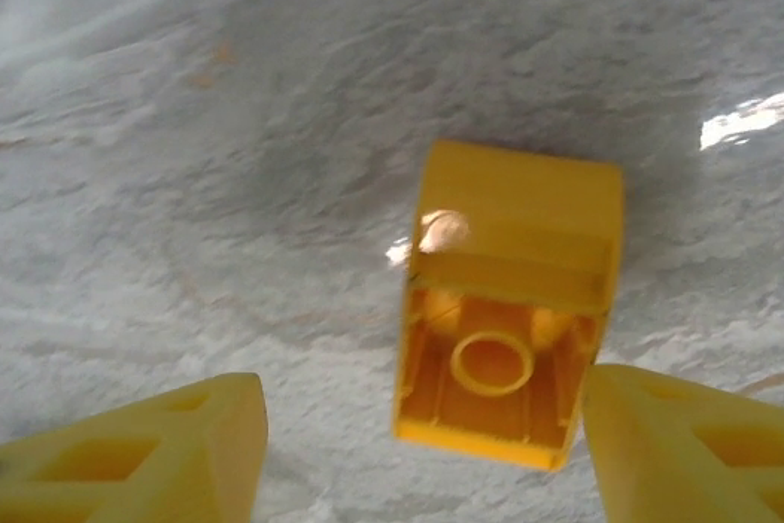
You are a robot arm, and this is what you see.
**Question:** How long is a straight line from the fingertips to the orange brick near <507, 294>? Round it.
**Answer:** Approx. 2 cm.

